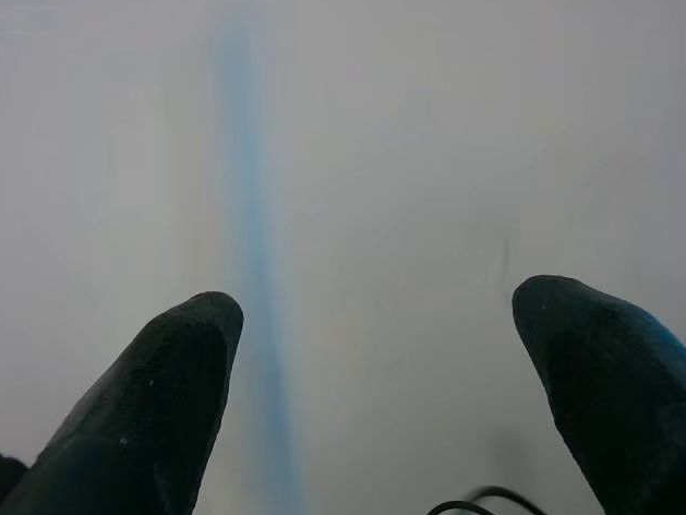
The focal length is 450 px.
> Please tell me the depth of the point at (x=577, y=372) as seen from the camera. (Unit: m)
I'd estimate 0.073 metres.
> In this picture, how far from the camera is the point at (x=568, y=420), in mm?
I'd estimate 76 millimetres.
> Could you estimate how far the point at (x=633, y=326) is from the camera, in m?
Roughly 0.069 metres from the viewpoint.
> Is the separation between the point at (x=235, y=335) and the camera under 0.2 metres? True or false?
True
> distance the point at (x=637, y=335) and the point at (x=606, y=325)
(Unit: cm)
~0.6 centimetres
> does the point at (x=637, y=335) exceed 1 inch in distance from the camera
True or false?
True
